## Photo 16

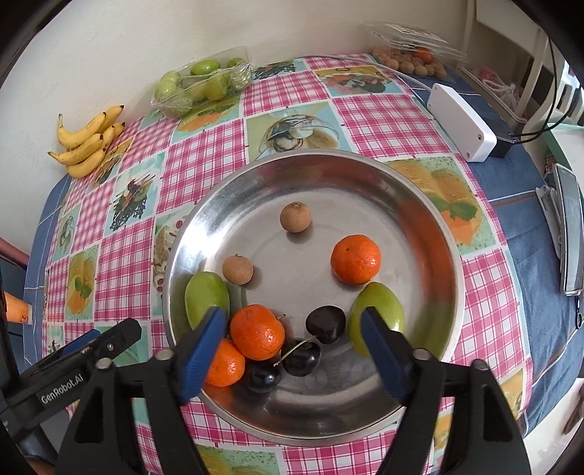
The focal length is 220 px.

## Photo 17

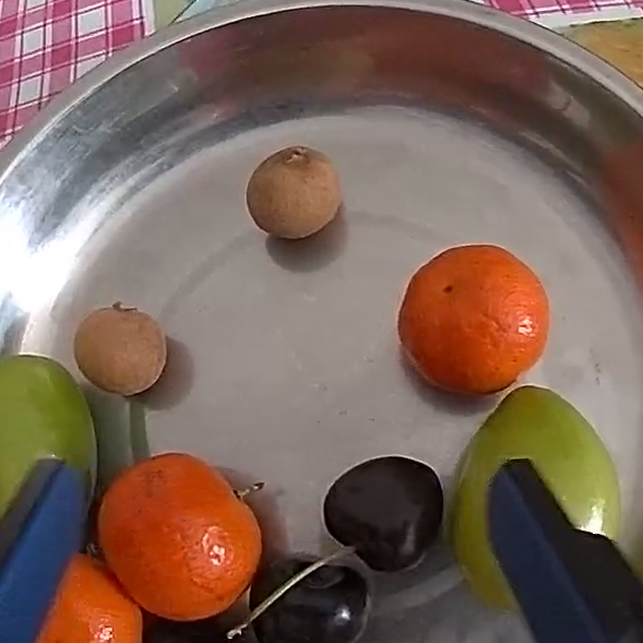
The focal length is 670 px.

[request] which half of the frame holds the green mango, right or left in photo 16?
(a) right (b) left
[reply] b
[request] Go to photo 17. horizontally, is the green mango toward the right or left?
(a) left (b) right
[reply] a
